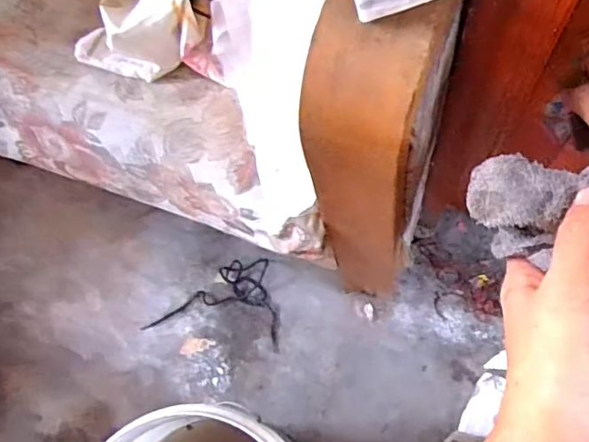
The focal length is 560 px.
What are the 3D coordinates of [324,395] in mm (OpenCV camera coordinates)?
(43, 249, 783)

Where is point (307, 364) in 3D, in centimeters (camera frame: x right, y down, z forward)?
(2.0, 21.1, 81.5)

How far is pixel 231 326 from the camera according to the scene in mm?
859

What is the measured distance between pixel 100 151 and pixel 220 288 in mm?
295

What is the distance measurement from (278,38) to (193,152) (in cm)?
15.2

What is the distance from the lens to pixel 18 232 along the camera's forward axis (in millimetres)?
955

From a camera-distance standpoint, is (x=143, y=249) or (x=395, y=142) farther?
(x=143, y=249)

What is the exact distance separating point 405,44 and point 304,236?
11.77 inches

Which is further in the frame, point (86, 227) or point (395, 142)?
point (86, 227)

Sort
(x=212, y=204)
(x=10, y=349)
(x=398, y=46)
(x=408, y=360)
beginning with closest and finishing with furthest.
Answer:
(x=398, y=46)
(x=212, y=204)
(x=408, y=360)
(x=10, y=349)

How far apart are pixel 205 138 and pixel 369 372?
41.7cm

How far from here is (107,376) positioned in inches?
33.71

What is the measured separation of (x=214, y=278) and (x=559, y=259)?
67.6cm

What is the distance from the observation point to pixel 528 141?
0.52 metres

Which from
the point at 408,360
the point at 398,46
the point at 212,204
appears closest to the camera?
the point at 398,46

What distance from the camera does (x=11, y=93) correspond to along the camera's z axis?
2.207 feet

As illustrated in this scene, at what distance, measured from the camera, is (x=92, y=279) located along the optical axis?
91.8 cm

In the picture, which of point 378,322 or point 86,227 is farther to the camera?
point 86,227

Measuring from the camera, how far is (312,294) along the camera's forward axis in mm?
849

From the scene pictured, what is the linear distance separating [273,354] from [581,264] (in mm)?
633

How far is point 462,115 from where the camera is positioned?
54.5 cm

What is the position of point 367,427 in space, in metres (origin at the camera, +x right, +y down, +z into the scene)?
(0.106, 0.299, 0.788)

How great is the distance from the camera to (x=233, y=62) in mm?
602
